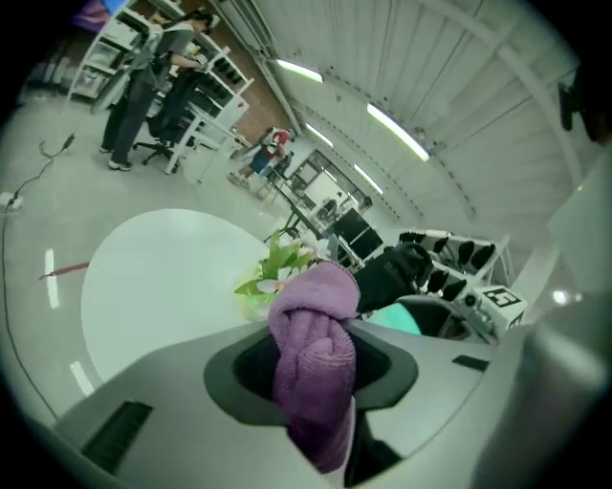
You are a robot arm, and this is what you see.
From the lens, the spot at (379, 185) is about 375 centimetres away.
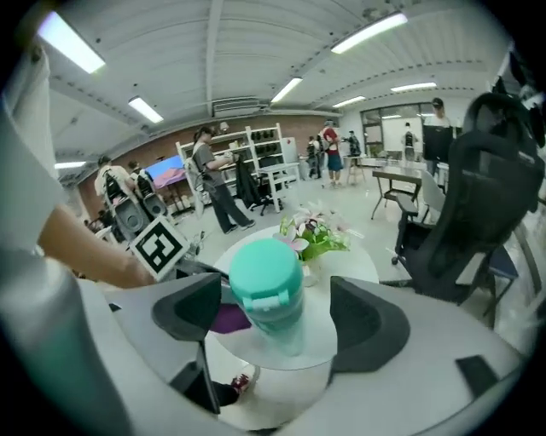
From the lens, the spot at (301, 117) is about 422 centimetres away.
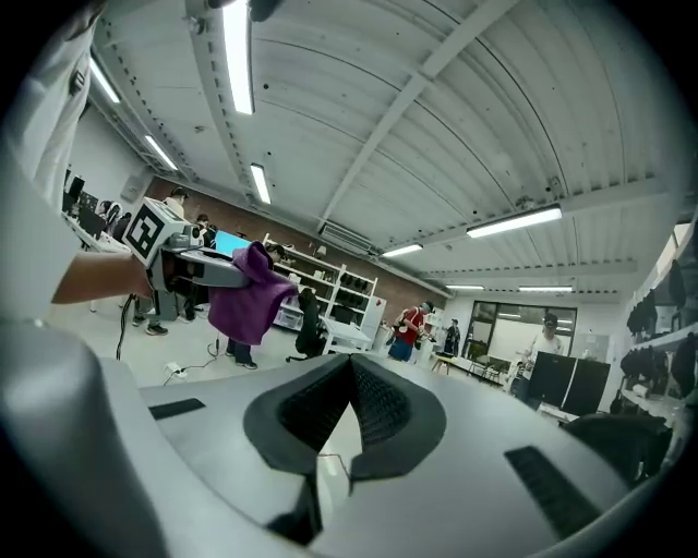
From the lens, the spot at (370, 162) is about 189 centimetres away.
